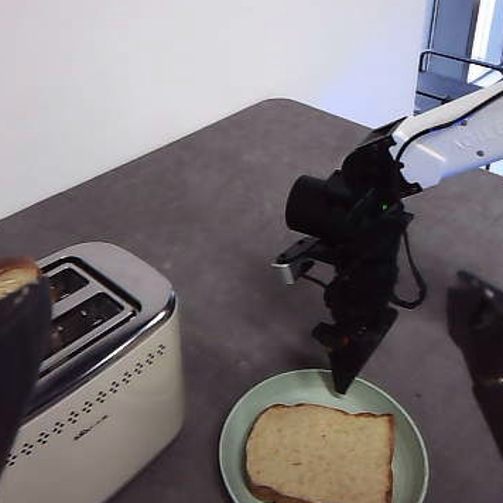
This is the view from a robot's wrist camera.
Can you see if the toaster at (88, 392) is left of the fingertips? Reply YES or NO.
YES.
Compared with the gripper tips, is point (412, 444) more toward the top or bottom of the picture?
Bottom.
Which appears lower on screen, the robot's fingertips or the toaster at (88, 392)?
The toaster at (88, 392).
